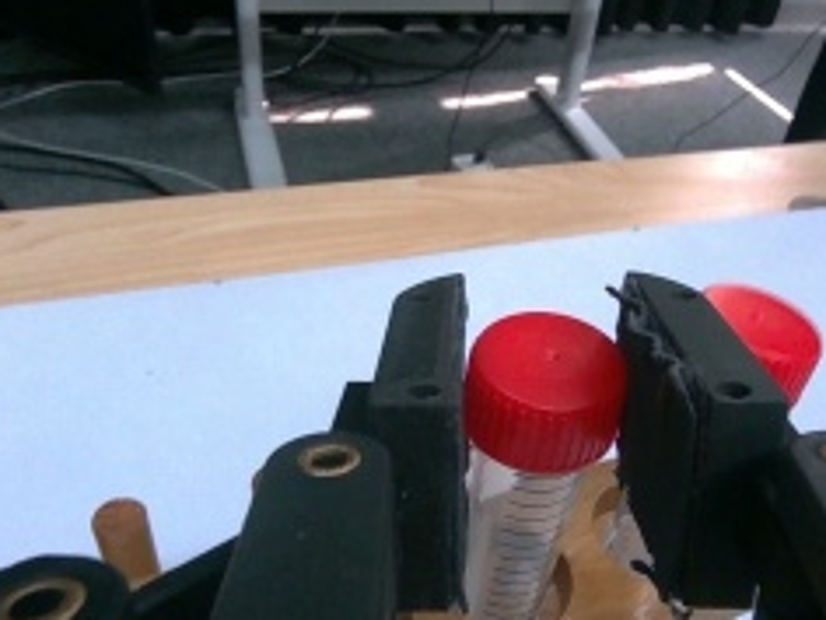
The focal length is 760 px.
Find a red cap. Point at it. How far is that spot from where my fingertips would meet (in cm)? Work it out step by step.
Where the fingertips would meet: at (537, 366), depth ≈ 11.4 cm
Red cap: at (547, 369), depth ≈ 9.0 cm
Forward = object depth - fingertip depth = 9.0 - 11.4 = -2.4 cm
Right of the fingertips ≈ -0.1 cm
Down from the fingertips ≈ -0.1 cm
Straight-line distance = √(forward² + right² + down²) = √((-2.4)² + (-0.1)² + (-0.1)²) = 2.4 cm
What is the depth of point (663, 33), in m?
2.361
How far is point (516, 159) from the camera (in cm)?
164.7
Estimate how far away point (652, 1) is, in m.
2.261
